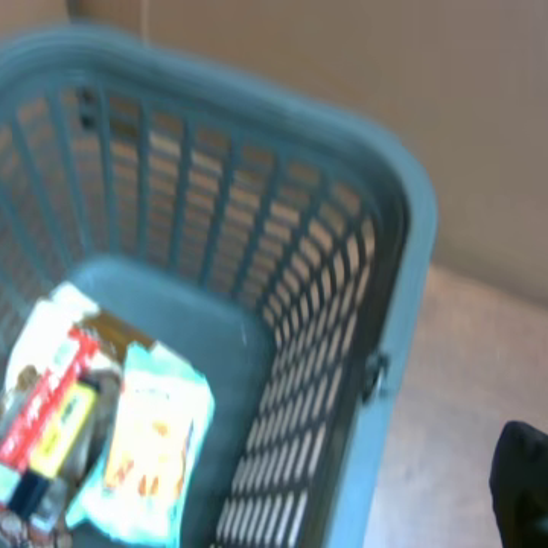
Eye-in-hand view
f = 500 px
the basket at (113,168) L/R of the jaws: left
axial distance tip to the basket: 337 mm
